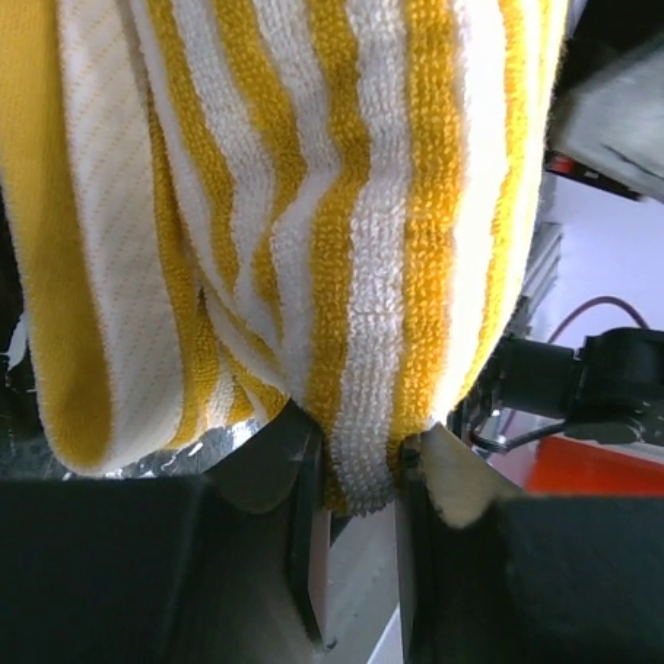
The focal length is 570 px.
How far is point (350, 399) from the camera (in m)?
0.107
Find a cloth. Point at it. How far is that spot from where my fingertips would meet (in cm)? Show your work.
Where the fingertips would meet: pixel (365, 393), depth ≈ 14.9 cm
Cloth: pixel (269, 167), depth ≈ 11.2 cm
Forward = object depth − fingertip depth = 11.2 − 14.9 = -3.7 cm
Right of the fingertips ≈ -1.9 cm
Down from the fingertips ≈ -4.9 cm
Distance = √(forward² + right² + down²) = √((-3.7)² + (-1.9)² + (-4.9)²) = 6.4 cm
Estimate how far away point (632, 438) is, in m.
0.424
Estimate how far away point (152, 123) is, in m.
0.118
